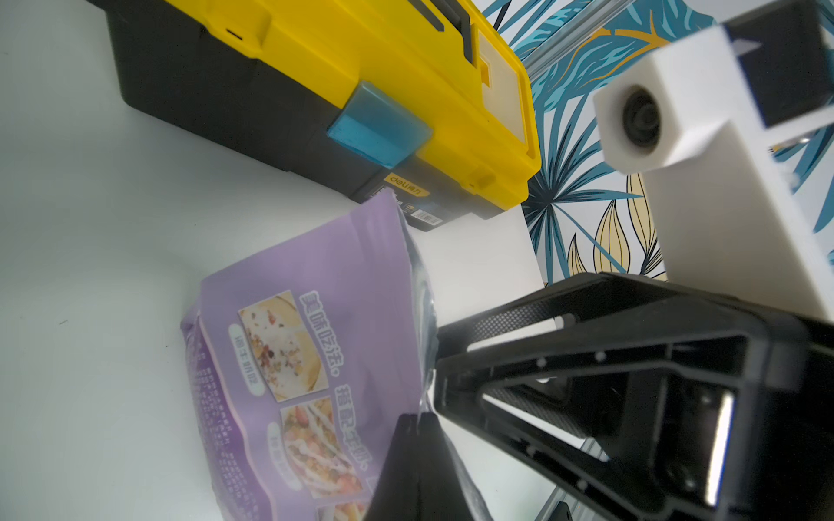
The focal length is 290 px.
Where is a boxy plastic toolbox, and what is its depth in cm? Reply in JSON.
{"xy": [369, 94], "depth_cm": 20.0}
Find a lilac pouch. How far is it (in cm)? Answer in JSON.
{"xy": [308, 326], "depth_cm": 11.5}
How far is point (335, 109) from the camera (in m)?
0.212
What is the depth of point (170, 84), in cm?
20.6
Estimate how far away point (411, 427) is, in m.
0.084
